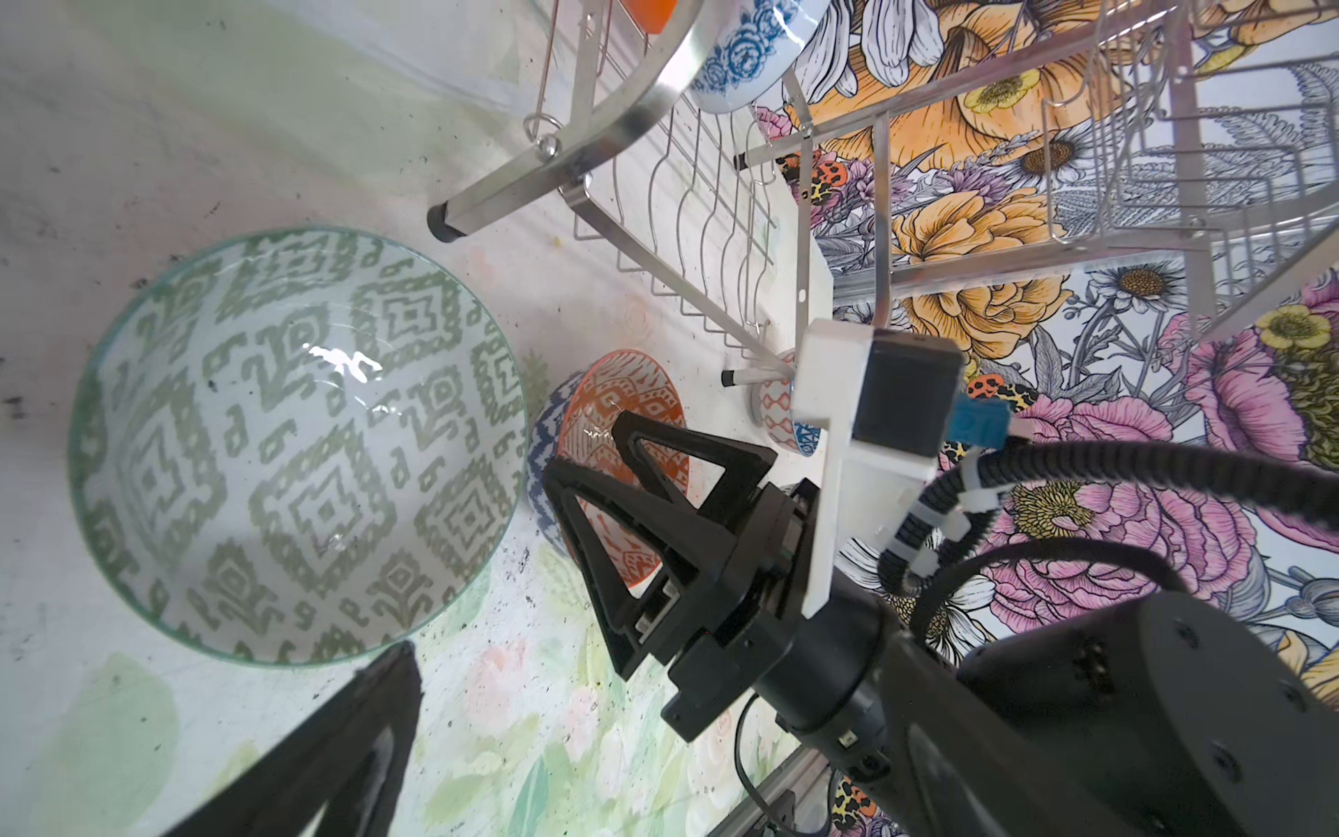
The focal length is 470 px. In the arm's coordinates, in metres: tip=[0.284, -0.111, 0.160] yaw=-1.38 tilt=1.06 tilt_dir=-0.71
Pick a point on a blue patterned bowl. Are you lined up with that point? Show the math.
Blue patterned bowl: pixel (769, 30)
Spot straight below the gripper: (371, 587)
Error right in the picture ≈ 0.156 m
Error up in the picture ≈ 0.264 m
Picture right, in the arm's axes = (cos(yaw), sin(yaw)) = (cos(-1.38), sin(-1.38)) = (0.190, -0.982)
Picture up, in the arm's axes = (-sin(yaw), cos(yaw)) = (0.982, 0.190)
Move = error right × picture right + error up × picture up = 0.156 × (0.190, -0.982) + 0.264 × (0.982, 0.190) = (0.289, -0.103) m
Target = tip + move = (0.284, -0.111) + (0.289, -0.103) = (0.573, -0.214) m
Distance to move = √(0.289² + (-0.103)²) = 0.307 m
Lined up (within 0.02 m)? 0.307 ≥ 0.02, so no
